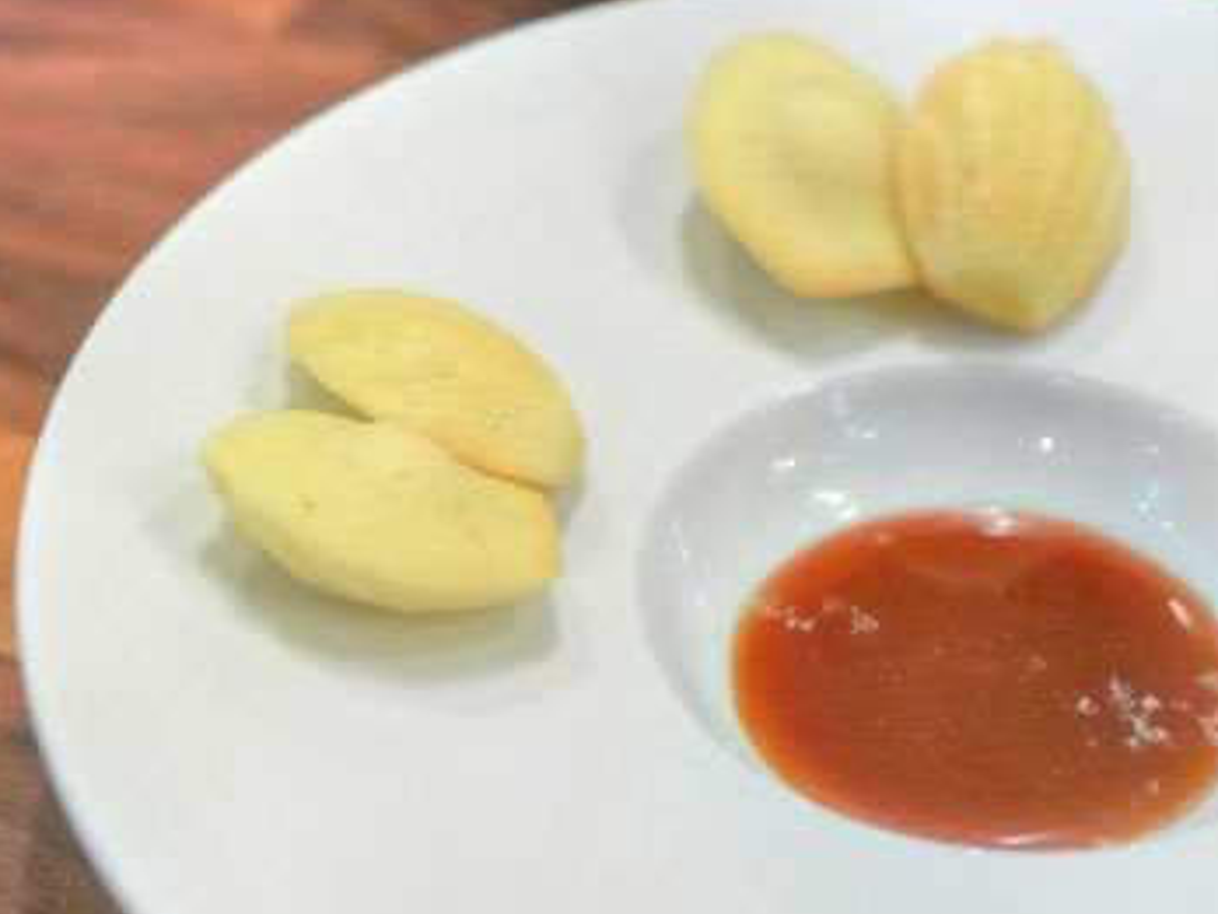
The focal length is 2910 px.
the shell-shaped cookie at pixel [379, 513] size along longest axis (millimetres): 57
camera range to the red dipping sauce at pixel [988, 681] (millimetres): 475
